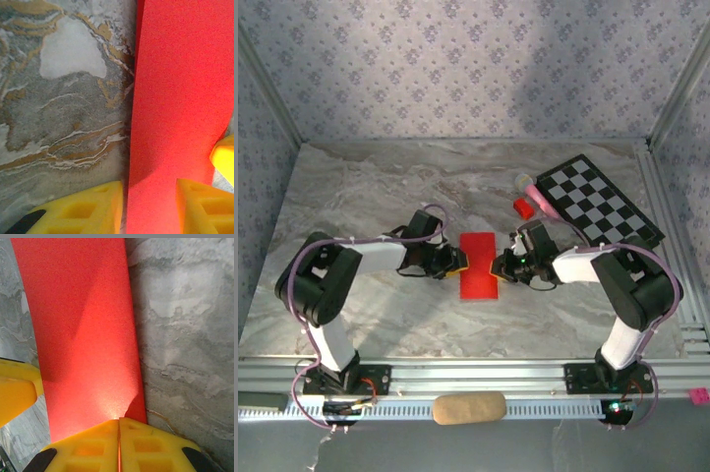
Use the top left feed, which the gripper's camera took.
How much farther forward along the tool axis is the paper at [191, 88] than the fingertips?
2.8 cm
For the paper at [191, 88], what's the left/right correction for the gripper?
2.3 cm right
